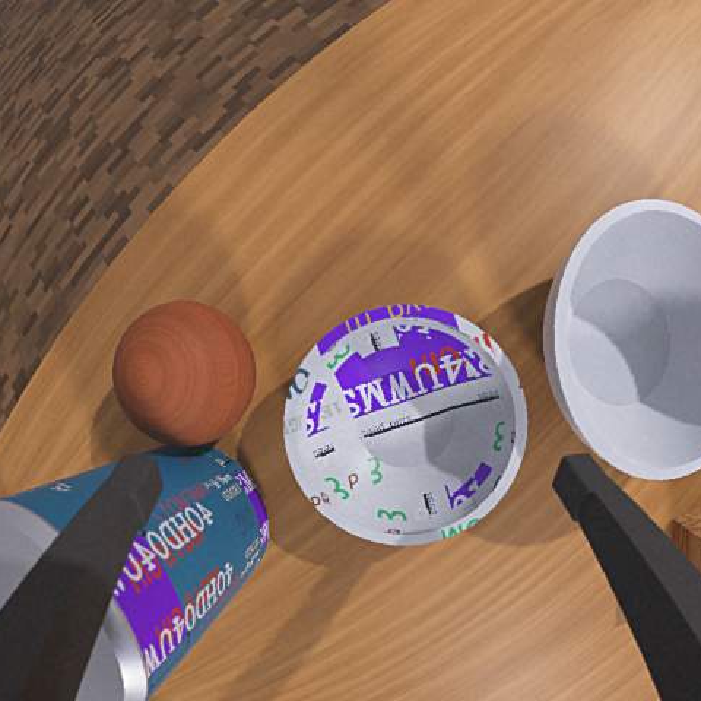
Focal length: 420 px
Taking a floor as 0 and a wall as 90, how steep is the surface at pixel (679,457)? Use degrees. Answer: 84
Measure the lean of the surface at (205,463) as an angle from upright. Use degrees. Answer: 0
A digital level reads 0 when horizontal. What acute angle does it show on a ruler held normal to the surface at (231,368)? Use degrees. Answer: 24
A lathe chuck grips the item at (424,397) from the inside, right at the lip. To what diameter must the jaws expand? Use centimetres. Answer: 7.8
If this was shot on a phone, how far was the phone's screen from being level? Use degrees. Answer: 8
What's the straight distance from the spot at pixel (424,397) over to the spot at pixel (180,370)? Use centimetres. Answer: 9.4
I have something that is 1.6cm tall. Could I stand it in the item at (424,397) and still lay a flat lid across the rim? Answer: Yep
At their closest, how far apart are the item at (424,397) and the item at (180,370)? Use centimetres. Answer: 1.5
